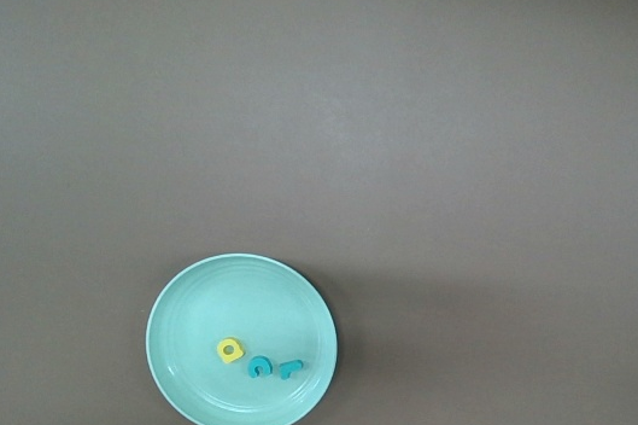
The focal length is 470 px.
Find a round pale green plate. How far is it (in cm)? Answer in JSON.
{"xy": [253, 300], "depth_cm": 50.0}
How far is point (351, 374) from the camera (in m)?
0.520
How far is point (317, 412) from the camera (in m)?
0.526
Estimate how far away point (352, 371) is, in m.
0.519
